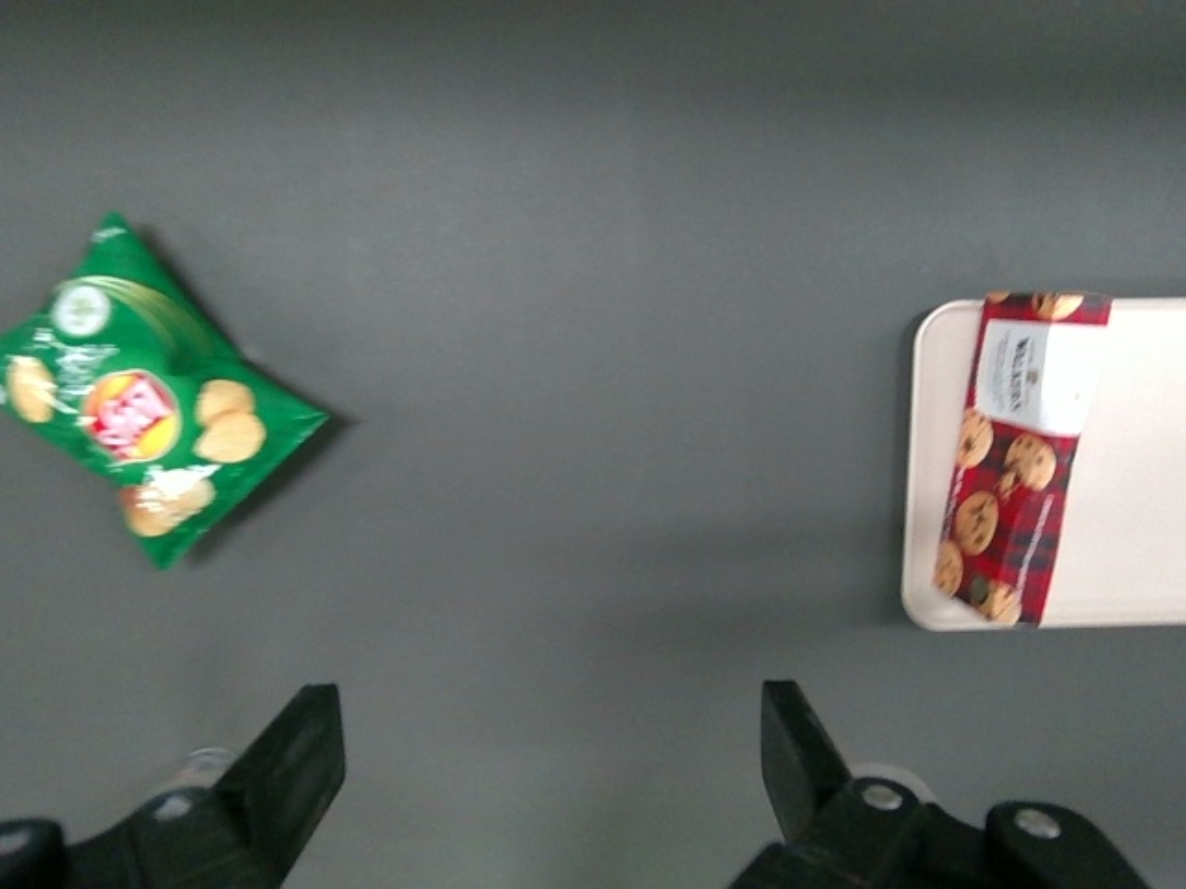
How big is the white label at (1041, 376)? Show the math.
True size ≈ 8.0 cm
Edges: (977, 369), (1097, 382)
Apparent size = √((1097 − 977)² + (382 − 369)²) = 121 px
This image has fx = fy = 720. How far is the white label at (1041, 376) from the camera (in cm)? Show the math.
Distance from the camera = focal length × true size / apparent size = 720 × 8.0 / 121 = 47.6 cm
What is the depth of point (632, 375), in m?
0.546
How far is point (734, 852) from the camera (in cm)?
61.5
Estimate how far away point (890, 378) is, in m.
0.557
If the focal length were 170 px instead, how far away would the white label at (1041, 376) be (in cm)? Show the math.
Distance from the camera = focal length × true size / apparent size = 170 × 8.0 / 121 = 11.2 cm
